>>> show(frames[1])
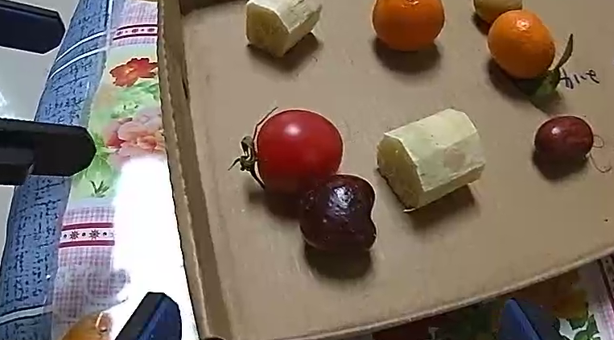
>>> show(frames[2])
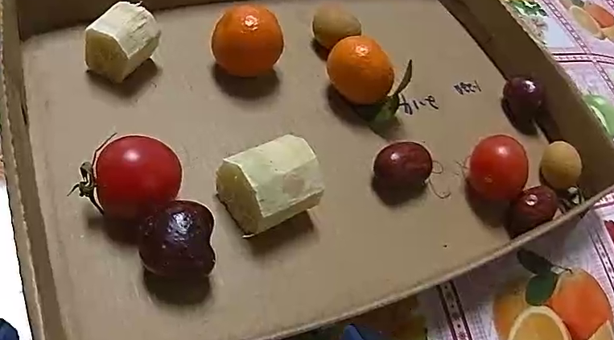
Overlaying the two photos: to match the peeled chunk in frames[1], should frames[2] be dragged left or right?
Right

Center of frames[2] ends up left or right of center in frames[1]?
Right

